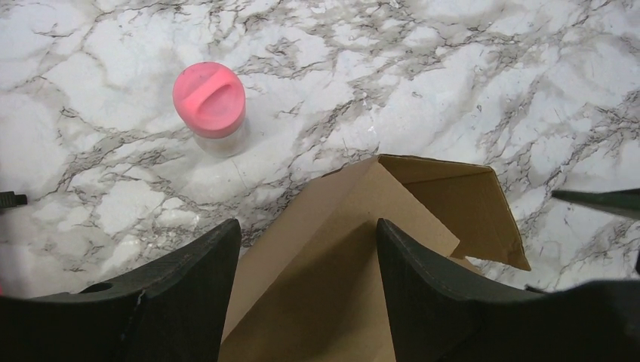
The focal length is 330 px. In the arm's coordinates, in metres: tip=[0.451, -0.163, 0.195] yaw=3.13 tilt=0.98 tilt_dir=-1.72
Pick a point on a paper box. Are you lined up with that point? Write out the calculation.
Paper box: pixel (307, 312)
Spot straight below the gripper: (307, 225)
Error right in the picture ≈ -0.001 m
Error up in the picture ≈ -0.037 m
Picture right, in the arm's axes = (cos(yaw), sin(yaw)) = (cos(3.13), sin(3.13)) = (-1.000, 0.012)
Picture up, in the arm's axes = (-sin(yaw), cos(yaw)) = (-0.012, -1.000)
Move = error right × picture right + error up × picture up = -0.001 × (-1.000, 0.012) + (-0.037) × (-0.012, -1.000) = (0.001, 0.037) m
New position = tip + move = (0.451, -0.163) + (0.001, 0.037) = (0.452, -0.126) m
Length of the move = √(0.001² + 0.037²) = 0.037 m
Lined up (within 0.02 m)? 0.037 ≥ 0.02, so no
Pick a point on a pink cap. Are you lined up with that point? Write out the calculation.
Pink cap: pixel (210, 98)
Spot straight below the gripper: (307, 225)
Error right in the picture ≈ -0.049 m
Error up in the picture ≈ 0.071 m
Picture right, in the arm's axes = (cos(yaw), sin(yaw)) = (cos(3.13), sin(3.13)) = (-1.000, 0.012)
Picture up, in the arm's axes = (-sin(yaw), cos(yaw)) = (-0.012, -1.000)
Move = error right × picture right + error up × picture up = -0.049 × (-1.000, 0.012) + 0.071 × (-0.012, -1.000) = (0.048, -0.072) m
New position = tip + move = (0.451, -0.163) + (0.048, -0.072) = (0.499, -0.235) m
Length of the move = √(0.048² + (-0.072)²) = 0.087 m
Lined up (within 0.02 m)? 0.087 ≥ 0.02, so no
